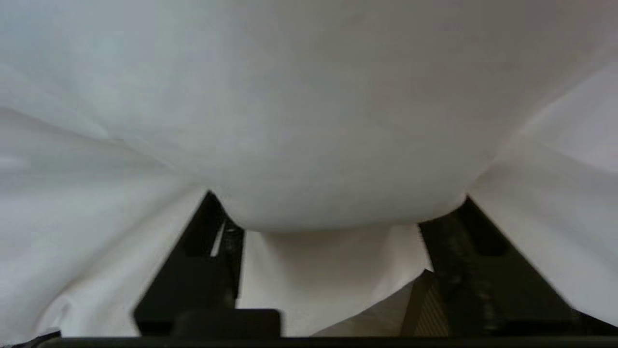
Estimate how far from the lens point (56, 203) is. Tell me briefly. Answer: 16.8 centimetres from the camera.
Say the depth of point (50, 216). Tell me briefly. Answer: It's 16.9 centimetres away.
